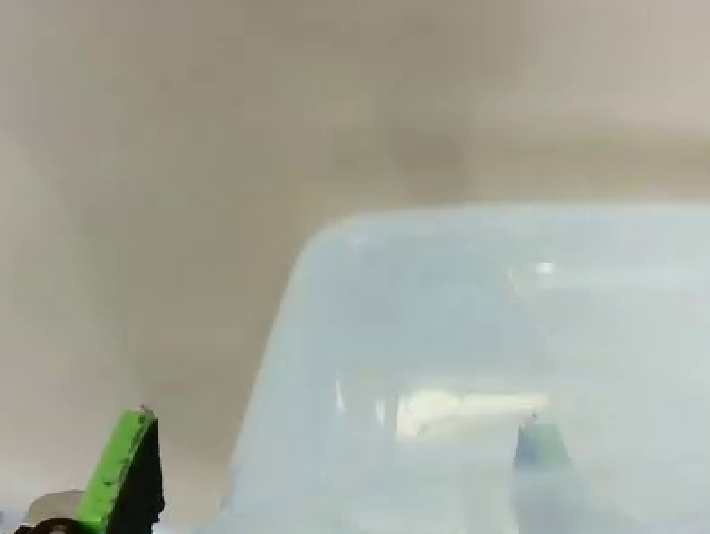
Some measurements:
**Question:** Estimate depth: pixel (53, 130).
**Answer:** 14.8 centimeters

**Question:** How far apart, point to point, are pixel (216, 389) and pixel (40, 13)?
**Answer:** 12.9 centimeters

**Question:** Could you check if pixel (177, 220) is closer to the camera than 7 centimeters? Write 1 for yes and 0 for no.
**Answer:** 0

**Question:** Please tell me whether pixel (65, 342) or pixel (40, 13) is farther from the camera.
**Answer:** pixel (65, 342)

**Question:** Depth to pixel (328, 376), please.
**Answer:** 20.0 centimeters

